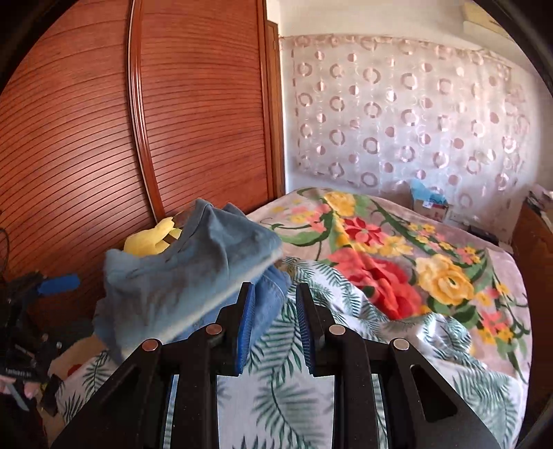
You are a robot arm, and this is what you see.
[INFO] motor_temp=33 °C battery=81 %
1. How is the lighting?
The room is lit by fairly bright, soft light, with the edges darkened by the lens.
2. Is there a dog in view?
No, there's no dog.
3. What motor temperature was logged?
33 °C
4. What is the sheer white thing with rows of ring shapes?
A curtain
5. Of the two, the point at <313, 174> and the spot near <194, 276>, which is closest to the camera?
The spot near <194, 276>, by the look of it.
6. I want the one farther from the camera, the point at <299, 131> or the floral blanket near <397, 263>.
The point at <299, 131>.
